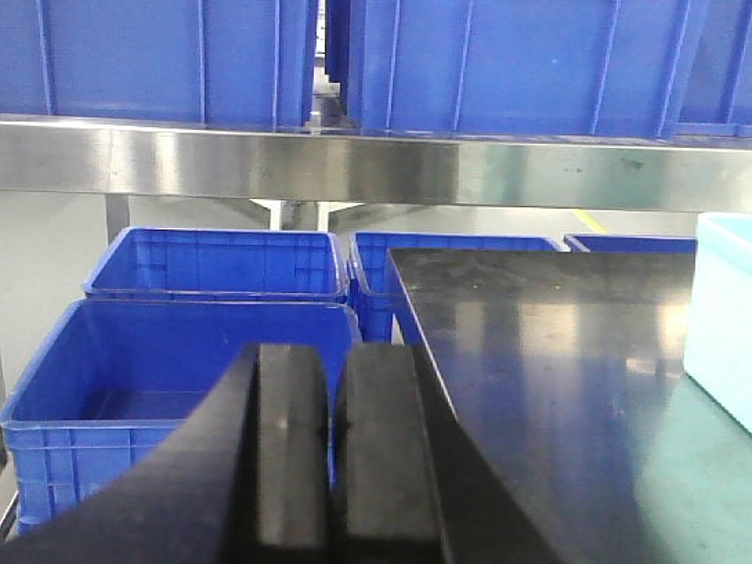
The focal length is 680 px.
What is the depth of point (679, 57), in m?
0.642
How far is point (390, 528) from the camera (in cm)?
7.6
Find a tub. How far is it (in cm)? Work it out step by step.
Position in the image: (733, 310)
Endpoints: (725, 213), (725, 409)
Size in pixels = 409 - 213 = 196 px
Physical size ≈ 11.7 cm
Distance from the camera = focal length * physical size / size in pixels = 680 * 11.7 / 196 = 40.6 cm
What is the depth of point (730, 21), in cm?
71.9
